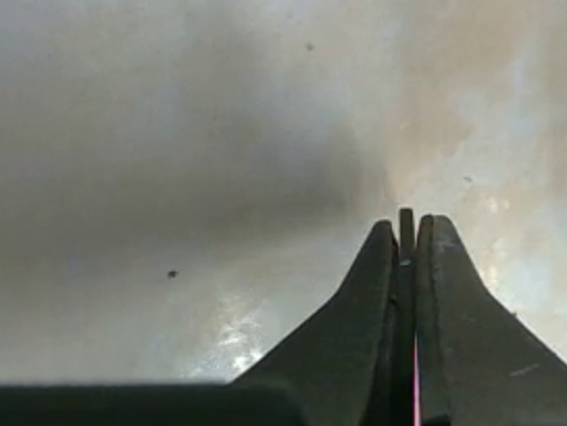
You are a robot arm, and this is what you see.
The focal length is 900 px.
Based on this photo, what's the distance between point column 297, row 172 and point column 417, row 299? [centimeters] approx. 4.3 centimeters
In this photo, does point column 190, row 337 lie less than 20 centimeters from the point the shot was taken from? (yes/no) yes
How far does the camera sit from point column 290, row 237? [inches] approx. 5.9 inches
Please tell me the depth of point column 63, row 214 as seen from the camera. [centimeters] approx. 12.8 centimeters
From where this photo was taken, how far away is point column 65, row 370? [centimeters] approx. 13.8 centimeters
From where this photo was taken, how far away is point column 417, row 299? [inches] approx. 4.3 inches
